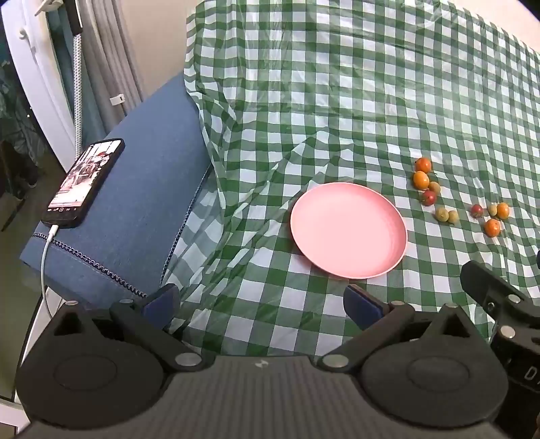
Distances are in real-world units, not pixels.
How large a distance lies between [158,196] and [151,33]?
825 millimetres

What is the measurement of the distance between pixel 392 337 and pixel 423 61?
2.414ft

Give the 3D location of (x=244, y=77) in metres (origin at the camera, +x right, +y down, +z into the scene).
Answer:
(-0.044, -0.357, 0.529)

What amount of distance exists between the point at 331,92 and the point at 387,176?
0.257 metres

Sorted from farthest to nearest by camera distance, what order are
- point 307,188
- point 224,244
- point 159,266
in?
1. point 307,188
2. point 224,244
3. point 159,266

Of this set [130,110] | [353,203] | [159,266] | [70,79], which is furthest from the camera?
[130,110]

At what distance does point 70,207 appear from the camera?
0.755 ft

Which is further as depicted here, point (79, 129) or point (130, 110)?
point (130, 110)

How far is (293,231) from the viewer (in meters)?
0.378

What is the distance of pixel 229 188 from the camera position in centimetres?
46.5

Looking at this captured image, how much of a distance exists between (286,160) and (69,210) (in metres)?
0.399

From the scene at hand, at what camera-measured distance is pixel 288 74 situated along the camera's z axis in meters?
0.540

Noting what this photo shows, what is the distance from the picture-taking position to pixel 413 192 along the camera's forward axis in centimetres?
45.4

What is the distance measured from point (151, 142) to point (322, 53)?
18.58 inches

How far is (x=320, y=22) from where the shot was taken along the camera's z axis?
465 millimetres

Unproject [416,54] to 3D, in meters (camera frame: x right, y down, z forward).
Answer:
(0.414, -0.461, 0.461)

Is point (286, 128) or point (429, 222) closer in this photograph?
point (429, 222)

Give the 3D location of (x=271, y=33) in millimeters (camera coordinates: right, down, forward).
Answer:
(20, -484, 498)

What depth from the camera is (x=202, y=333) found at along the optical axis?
306mm

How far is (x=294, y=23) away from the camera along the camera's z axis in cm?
48.0

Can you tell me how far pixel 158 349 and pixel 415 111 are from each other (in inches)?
27.90

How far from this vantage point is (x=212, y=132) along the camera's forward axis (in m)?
0.460

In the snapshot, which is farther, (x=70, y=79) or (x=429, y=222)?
(x=70, y=79)
